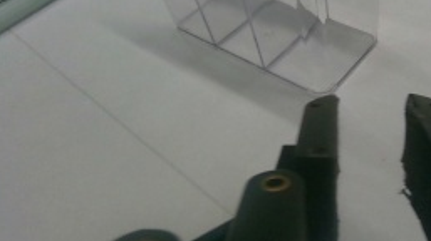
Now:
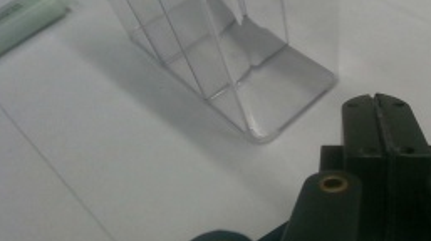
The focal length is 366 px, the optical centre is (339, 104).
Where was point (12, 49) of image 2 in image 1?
[38, 11]
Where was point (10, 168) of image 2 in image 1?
[43, 87]
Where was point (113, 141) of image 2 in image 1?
[120, 66]
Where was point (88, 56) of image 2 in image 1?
[98, 12]
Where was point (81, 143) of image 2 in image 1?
[96, 69]
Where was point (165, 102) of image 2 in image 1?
[160, 39]
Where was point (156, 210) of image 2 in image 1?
[155, 106]
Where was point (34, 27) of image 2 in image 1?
out of view
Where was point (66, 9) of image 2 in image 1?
out of view
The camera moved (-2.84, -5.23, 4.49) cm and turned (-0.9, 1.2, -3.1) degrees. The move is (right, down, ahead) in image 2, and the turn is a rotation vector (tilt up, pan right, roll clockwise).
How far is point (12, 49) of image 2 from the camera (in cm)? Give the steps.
Same point in image 1: (38, 11)
Lens distortion: small
Corrected for the turn = (38, 11) rotated by (0.9, -1.2, 3.1) degrees = (29, -14)
Disparity in y = -14 - 49 = -63 px
Pixels from centre = -14 - 104 = -118 px
Depth = (focal length * move down - pixels from centre * move ahead) / disparity = (366 * (-5.23) - (-118) * 4.49) / (-63) = (-1914.18 - (-529.82)) / (-63) = -1384.36 / (-63) = 22.0 cm
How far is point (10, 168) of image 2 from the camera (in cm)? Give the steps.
Same point in image 1: (43, 87)
Lens distortion: small
Corrected for the turn = (43, 87) rotated by (0.9, -1.2, 3.1) degrees = (31, 64)
Disparity in y = 64 - 168 = -104 px
Pixels from centre = 64 - 104 = -40 px
Depth = (focal length * move down - pixels from centre * move ahead) / disparity = (366 * (-5.23) - (-40) * 4.49) / (-104) = (-1914.18 - (-179.6)) / (-104) = -1734.58 / (-104) = 16.7 cm
